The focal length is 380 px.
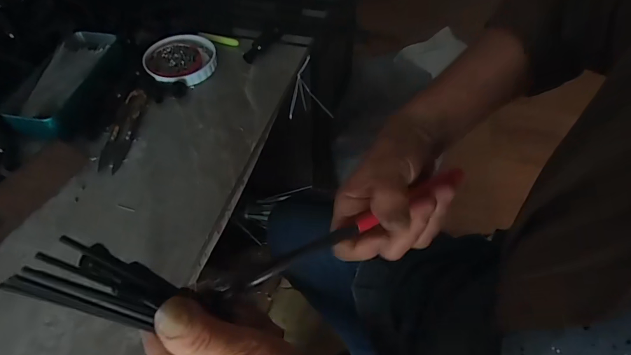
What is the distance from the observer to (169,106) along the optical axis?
455 mm

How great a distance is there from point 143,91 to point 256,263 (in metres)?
0.815

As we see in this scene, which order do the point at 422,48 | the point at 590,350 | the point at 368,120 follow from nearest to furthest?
the point at 590,350
the point at 422,48
the point at 368,120

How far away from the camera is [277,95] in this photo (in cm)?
46.3

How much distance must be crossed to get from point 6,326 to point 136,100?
0.854ft

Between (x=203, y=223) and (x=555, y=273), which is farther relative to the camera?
(x=203, y=223)

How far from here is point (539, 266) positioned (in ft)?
0.724

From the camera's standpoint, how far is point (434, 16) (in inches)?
34.62

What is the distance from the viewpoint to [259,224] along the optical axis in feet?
4.069

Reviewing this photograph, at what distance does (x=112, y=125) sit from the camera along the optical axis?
43.6cm

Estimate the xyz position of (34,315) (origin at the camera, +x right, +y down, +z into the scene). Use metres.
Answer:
(-0.228, 0.112, 0.310)

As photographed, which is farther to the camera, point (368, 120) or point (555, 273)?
point (368, 120)

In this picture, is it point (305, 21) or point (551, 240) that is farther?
point (305, 21)

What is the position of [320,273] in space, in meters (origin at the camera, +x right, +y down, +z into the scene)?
(0.008, 0.147, 0.584)

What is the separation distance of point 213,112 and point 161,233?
0.159 meters

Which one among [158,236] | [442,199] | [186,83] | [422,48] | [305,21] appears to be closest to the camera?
[442,199]

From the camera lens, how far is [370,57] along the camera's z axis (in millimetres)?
853

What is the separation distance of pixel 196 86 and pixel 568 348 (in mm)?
445

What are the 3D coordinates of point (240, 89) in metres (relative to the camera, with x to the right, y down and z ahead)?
(-0.093, -0.109, 0.472)

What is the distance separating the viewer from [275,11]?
1.867 feet

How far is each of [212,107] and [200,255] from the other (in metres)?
0.186

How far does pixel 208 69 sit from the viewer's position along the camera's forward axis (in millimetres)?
483

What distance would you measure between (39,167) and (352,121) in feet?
2.484
